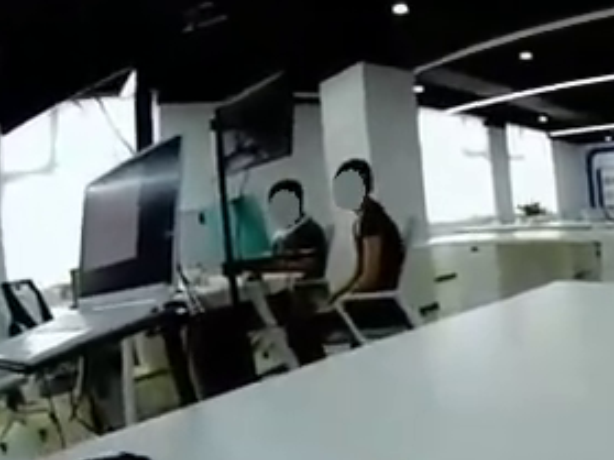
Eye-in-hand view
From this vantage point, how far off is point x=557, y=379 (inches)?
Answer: 16.3 inches.
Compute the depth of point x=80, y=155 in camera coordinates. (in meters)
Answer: 4.154 meters.
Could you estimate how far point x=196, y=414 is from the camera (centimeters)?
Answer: 50.7 centimeters.
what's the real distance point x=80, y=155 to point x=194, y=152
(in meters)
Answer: 1.253 meters.
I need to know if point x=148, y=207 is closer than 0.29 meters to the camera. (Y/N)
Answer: N.
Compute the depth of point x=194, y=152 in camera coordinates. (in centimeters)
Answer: 487.0 centimeters.
